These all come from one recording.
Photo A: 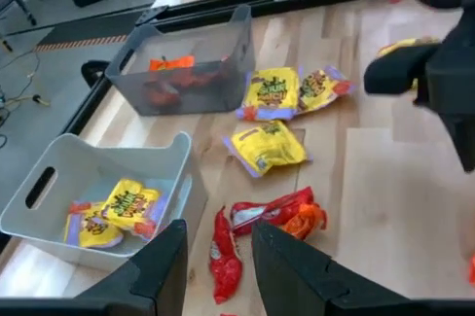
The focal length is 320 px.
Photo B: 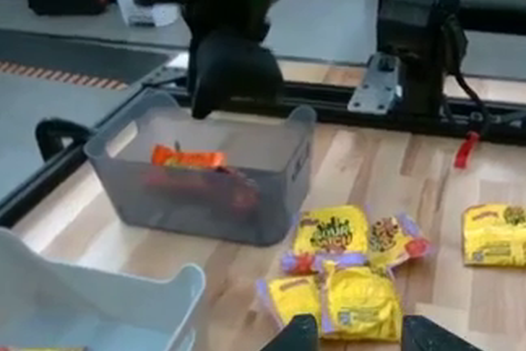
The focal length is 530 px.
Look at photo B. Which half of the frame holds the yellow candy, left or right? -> right
